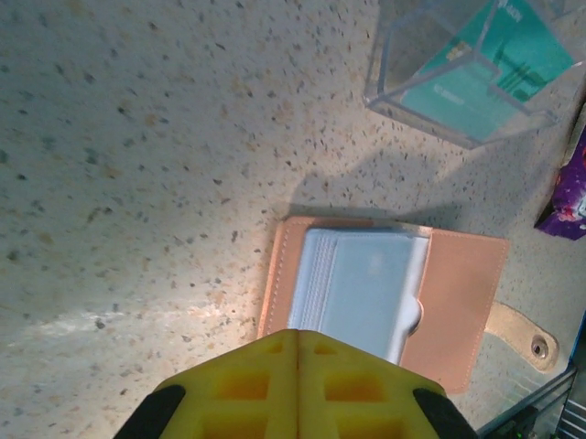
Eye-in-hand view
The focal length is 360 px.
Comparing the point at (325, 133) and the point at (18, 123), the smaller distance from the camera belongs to the point at (18, 123).
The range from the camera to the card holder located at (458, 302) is 21.0 cm.
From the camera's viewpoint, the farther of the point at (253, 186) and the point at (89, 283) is the point at (253, 186).
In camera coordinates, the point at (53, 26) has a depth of 8.8 cm.
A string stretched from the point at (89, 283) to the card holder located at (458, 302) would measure 19.2 cm.
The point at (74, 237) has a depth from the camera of 10.1 cm.
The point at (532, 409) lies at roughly 47.0 cm from the camera.
